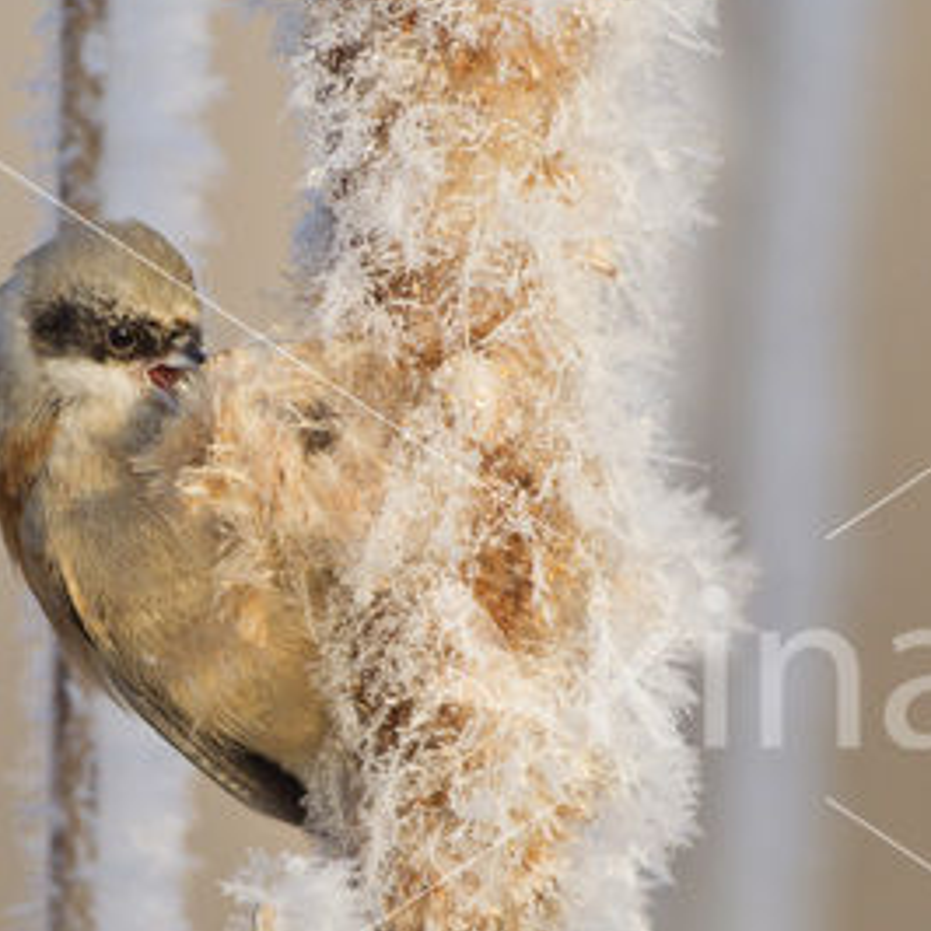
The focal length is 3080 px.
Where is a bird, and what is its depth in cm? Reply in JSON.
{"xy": [159, 502], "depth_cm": 37.0}
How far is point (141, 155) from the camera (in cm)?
32.4
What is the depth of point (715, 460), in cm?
44.2
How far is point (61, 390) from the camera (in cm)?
38.6
